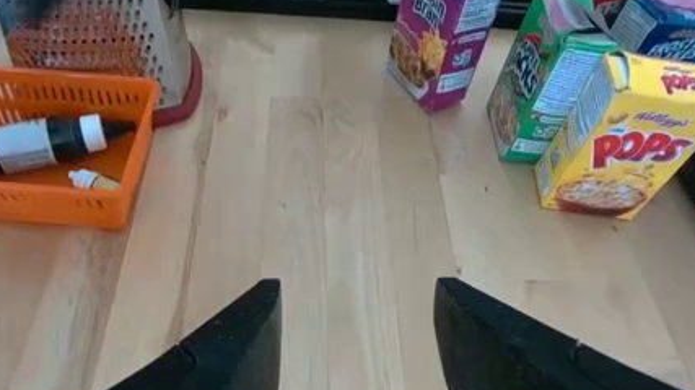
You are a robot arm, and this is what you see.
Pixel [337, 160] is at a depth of 43.3 cm.
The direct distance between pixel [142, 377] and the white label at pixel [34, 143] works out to 36.5 cm.
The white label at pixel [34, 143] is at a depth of 36.1 cm.
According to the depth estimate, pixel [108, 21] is 37.2 cm from the camera.
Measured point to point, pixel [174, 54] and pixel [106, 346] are 23.1 cm apart.
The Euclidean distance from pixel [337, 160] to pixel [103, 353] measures 22.7 cm.
